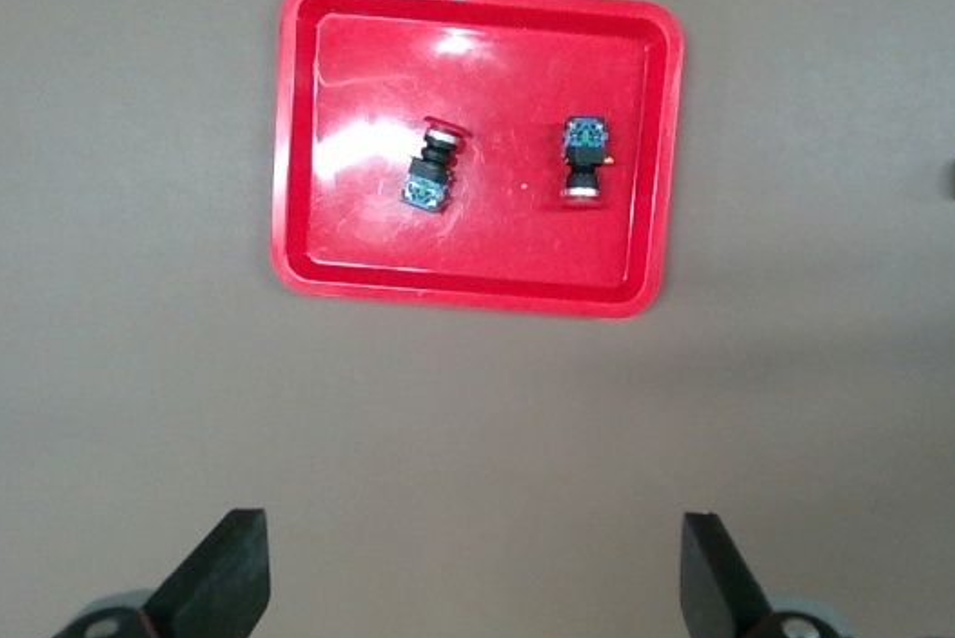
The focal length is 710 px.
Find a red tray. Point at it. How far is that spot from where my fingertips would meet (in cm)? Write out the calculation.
Where the fingertips would meet: at (475, 555), depth: about 16.4 cm
Red tray: at (378, 53), depth: about 60.5 cm
Ahead = object depth - fingertip depth = 60.5 - 16.4 = 44.1 cm
Right of the fingertips: about -11.1 cm
Down from the fingertips: about -26.5 cm
Total distance = sqrt(ahead^2 + right^2 + down^2) = sqrt(44.1^2 + (-11.1)^2 + (-26.5)^2) = 52.6 cm
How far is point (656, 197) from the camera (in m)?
0.599
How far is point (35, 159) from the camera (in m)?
0.608
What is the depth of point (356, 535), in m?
0.657
